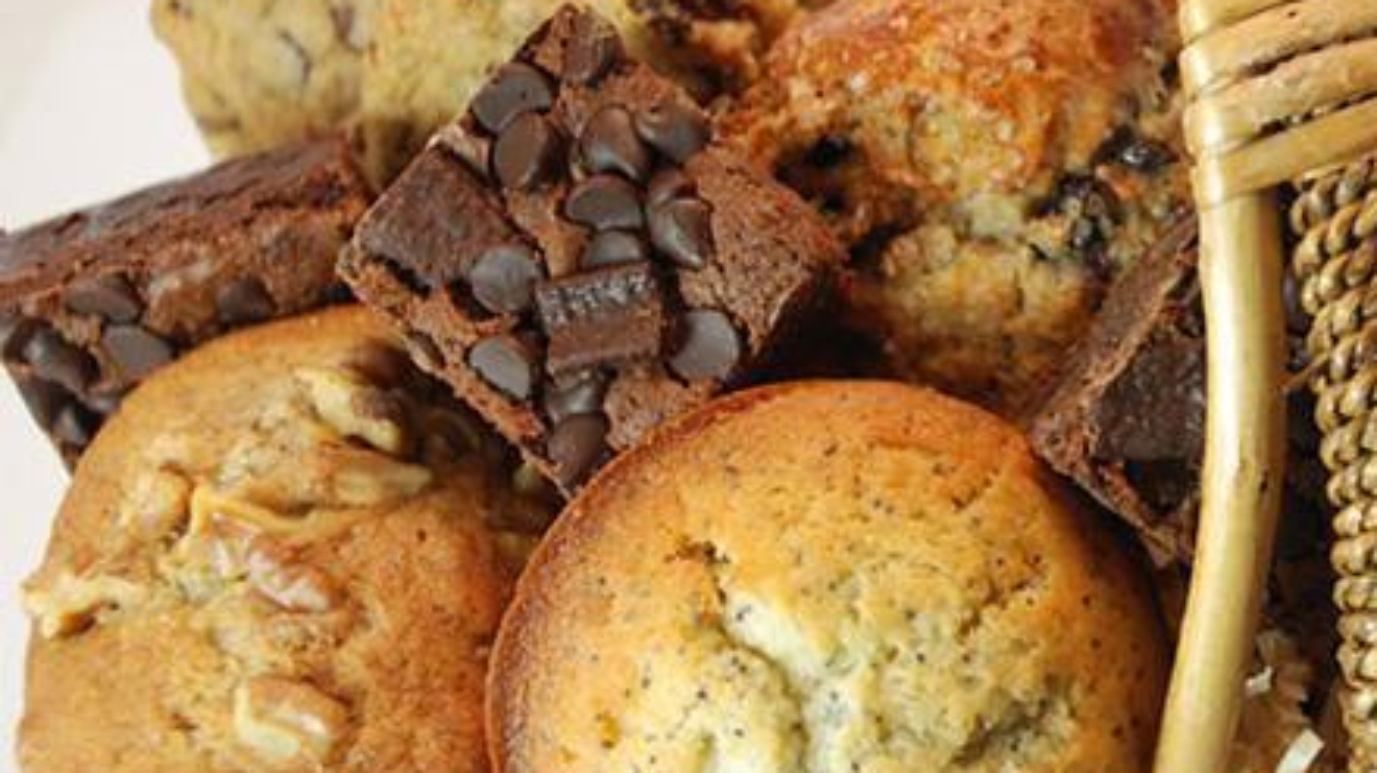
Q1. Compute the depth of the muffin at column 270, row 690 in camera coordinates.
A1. 43.3 centimetres.

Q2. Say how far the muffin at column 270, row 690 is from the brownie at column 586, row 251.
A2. 7.3 centimetres.

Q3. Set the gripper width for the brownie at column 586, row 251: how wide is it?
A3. 6.1 centimetres.

